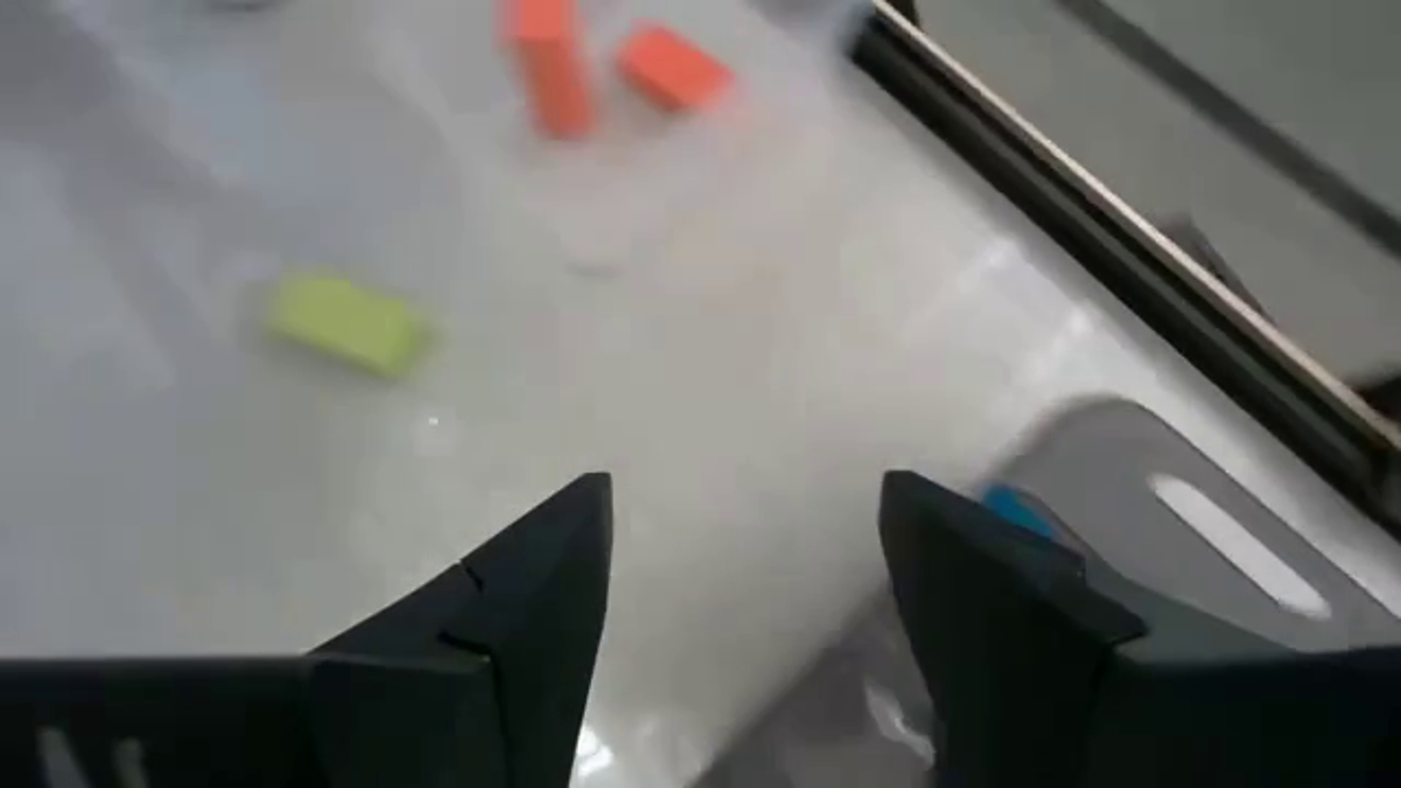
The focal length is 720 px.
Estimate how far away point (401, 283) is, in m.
0.325
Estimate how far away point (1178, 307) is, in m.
0.302
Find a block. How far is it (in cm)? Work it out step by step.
Location: (357, 325)
Opposite edges: (334, 355), (361, 288)
Span in pixels = √((361 - 334)² + (355 - 288)²) = 72 px
Real span ≈ 3.1 cm
Depth = focal length · real span / span in pixels = 720 · 3.1 / 72 = 31.0 cm
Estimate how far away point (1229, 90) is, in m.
1.360
